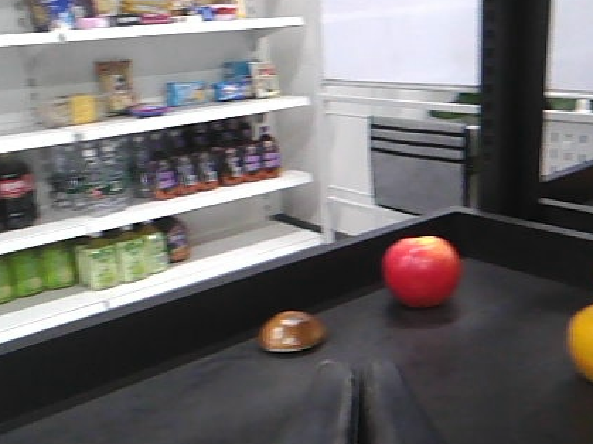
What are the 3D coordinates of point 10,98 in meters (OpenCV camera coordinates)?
(-0.973, -0.423, 2.529)

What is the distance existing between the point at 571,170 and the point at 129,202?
174.6 centimetres

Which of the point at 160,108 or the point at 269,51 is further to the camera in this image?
the point at 269,51

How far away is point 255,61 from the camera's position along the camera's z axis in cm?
292.8

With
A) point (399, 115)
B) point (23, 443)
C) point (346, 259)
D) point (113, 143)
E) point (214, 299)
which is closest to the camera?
point (23, 443)

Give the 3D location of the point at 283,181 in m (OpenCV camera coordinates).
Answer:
(-0.051, -0.160, 2.809)

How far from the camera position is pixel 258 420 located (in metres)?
0.660

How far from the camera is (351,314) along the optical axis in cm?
87.4

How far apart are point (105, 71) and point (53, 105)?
271mm

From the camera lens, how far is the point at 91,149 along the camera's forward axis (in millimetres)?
2457

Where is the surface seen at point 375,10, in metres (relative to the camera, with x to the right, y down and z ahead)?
(0.240, -0.641, 2.133)

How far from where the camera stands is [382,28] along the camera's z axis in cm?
213.0

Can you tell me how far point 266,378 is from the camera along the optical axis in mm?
738

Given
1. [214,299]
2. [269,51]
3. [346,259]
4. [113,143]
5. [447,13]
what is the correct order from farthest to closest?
[269,51], [113,143], [447,13], [346,259], [214,299]

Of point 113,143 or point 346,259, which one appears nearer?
point 346,259

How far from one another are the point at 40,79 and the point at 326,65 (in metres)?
1.009

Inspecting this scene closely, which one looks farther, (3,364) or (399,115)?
(399,115)

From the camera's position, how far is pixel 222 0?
8.708 feet

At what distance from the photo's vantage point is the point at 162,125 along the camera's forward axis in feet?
8.158

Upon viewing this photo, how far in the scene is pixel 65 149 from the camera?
100.81 inches

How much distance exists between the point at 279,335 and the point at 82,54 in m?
2.126

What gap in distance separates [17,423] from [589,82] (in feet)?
4.592

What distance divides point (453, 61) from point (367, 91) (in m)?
0.422
